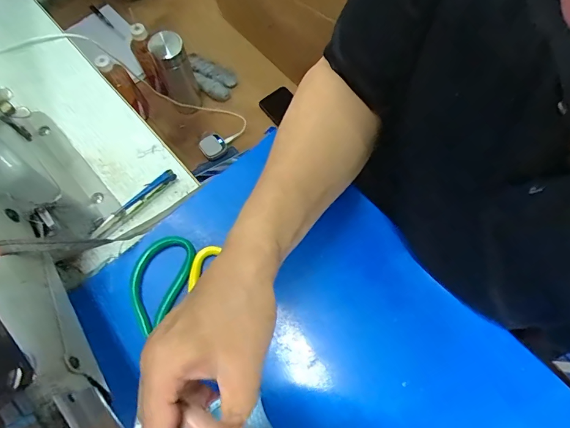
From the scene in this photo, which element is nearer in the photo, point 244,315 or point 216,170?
point 244,315

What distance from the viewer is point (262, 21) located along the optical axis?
2.447ft

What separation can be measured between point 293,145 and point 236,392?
0.608ft

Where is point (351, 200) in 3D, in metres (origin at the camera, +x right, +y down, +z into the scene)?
(0.071, -0.015, 0.398)

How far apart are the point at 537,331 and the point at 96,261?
450 mm

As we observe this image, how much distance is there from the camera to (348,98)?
32.5cm

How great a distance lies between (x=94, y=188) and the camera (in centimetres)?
42.1

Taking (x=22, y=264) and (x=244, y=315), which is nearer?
(x=244, y=315)

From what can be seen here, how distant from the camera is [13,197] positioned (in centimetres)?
29.2

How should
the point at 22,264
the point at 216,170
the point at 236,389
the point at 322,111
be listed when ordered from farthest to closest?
the point at 216,170 → the point at 322,111 → the point at 22,264 → the point at 236,389

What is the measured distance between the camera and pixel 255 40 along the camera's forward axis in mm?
783

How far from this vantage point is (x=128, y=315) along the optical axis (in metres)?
0.37

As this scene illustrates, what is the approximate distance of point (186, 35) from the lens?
3.825ft

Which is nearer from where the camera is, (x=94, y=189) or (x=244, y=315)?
(x=244, y=315)

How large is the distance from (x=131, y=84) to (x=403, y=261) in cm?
69.2

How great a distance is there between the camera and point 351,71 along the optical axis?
336 millimetres

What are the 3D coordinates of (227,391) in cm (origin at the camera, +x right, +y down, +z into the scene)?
(-3.3, 10.3, 21.7)

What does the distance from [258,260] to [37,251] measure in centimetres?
16.6

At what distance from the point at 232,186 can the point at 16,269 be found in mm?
216

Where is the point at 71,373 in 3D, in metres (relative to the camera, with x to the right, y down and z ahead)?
(-0.133, 0.100, 0.233)

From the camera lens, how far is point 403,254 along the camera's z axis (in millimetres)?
417

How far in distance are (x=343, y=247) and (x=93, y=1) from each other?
98.6 cm

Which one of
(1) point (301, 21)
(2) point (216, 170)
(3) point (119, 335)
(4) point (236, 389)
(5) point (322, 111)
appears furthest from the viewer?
(2) point (216, 170)
